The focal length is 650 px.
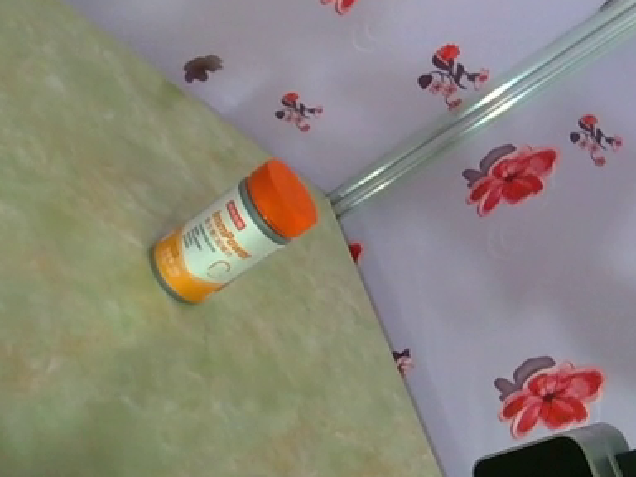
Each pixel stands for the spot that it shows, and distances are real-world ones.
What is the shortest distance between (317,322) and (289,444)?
0.18 meters

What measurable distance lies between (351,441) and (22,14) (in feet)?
1.40

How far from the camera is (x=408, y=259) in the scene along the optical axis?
0.87 meters

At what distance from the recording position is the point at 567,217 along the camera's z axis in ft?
2.57

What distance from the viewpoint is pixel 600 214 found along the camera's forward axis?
766mm

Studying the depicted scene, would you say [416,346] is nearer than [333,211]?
Yes

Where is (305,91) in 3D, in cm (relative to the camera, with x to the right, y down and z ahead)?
(-1.5, -16.7, 76.3)

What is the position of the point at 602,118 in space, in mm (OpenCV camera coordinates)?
(340, -142, 801)

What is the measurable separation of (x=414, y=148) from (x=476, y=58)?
5.46 inches

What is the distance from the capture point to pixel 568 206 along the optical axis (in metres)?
0.79

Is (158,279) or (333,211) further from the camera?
(333,211)

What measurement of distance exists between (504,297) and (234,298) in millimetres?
399

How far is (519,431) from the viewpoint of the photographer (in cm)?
72.6

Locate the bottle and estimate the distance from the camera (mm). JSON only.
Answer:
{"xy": [236, 231], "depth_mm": 418}

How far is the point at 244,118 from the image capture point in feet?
2.50

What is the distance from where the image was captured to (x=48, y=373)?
315 millimetres

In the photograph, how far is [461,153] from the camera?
0.88 m

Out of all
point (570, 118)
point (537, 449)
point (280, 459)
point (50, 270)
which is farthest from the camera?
point (570, 118)
